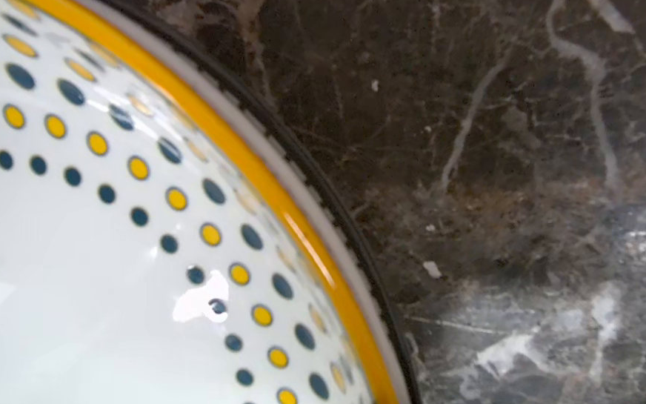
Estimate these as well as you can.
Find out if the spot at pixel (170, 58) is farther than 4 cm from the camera yes
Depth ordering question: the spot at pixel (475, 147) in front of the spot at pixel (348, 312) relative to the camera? no
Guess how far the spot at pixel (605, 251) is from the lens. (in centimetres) 11.9 cm
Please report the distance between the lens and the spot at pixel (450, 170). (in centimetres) 12.6 cm
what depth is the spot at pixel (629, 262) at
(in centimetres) 11.8 cm
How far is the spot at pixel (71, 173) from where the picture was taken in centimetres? 13.3 cm
